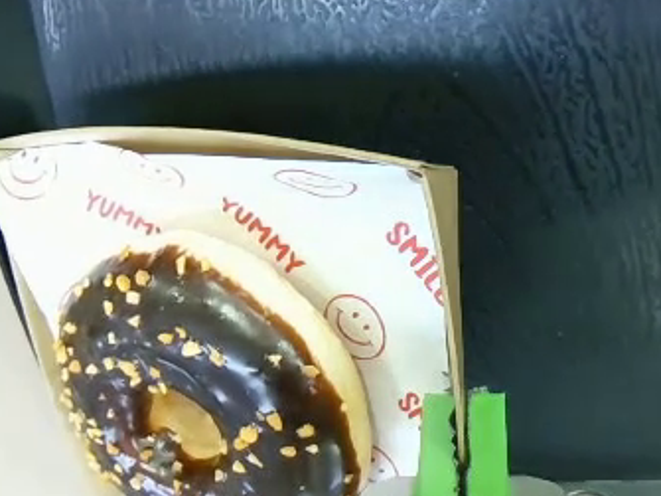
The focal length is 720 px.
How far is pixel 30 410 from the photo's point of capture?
0.286 m

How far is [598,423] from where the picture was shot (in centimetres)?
20.5

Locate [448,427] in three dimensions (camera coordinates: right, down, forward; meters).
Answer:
(0.021, 0.033, 0.126)

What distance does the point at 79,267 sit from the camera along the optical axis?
16.4 cm

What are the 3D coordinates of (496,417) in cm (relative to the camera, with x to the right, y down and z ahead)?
(2.9, 3.1, 12.5)

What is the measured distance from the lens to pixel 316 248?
0.143m

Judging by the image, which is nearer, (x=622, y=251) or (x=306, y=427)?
(x=306, y=427)

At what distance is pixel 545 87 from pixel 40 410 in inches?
9.36

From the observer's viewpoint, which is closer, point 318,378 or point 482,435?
point 482,435

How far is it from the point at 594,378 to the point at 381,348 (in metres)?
0.084

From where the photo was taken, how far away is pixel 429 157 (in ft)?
0.593

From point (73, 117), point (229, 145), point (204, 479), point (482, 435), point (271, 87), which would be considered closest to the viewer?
point (482, 435)

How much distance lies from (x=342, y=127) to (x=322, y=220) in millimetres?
51

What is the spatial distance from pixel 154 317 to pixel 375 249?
49 millimetres

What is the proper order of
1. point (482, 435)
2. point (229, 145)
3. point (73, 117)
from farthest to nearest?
point (73, 117), point (229, 145), point (482, 435)

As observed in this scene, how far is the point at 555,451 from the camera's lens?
0.702 ft

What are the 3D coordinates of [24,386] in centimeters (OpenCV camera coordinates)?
(-13.0, 5.7, 27.9)

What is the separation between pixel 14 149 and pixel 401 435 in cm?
11.3

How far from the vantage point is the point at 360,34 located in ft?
0.562

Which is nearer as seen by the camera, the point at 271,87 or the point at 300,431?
the point at 300,431

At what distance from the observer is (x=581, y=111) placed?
0.538 feet

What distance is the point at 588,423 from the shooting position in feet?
0.676

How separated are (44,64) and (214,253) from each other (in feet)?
0.330
